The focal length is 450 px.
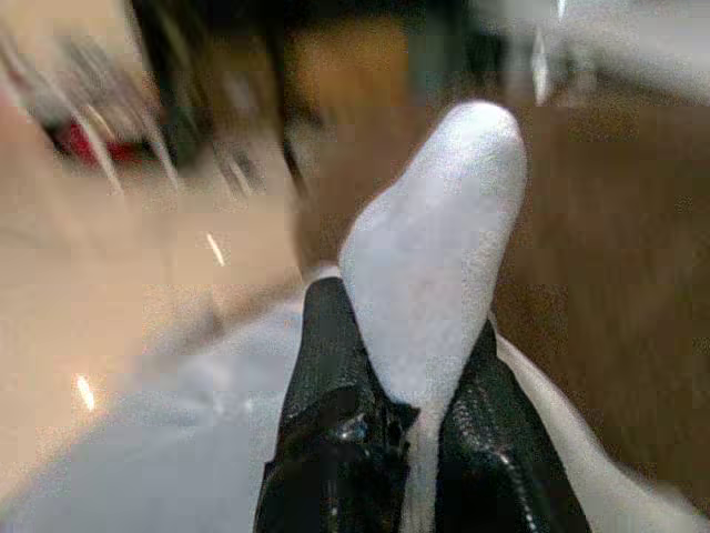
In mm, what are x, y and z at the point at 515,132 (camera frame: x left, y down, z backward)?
(-24, -19, -66)

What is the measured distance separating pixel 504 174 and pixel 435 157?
1.0 cm

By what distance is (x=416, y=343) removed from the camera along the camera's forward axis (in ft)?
0.200

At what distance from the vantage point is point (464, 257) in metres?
0.062

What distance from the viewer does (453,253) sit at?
62 mm

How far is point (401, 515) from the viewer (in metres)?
0.057

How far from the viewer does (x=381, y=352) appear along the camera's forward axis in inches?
2.48

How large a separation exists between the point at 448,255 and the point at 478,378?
18 mm

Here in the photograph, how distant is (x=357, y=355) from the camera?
2.55 inches

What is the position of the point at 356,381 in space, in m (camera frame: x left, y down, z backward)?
(0.000, 0.016, -0.060)

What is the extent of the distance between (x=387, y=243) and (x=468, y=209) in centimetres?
1.3

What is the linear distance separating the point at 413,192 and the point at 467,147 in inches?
0.40

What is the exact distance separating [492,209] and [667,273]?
1.435 ft

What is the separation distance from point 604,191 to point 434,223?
0.481m

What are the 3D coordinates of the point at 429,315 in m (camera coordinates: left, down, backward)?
(-0.010, 0.007, -0.061)

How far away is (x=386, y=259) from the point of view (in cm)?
6.6

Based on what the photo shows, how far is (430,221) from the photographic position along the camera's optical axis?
0.208 feet

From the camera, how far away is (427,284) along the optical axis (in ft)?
0.202
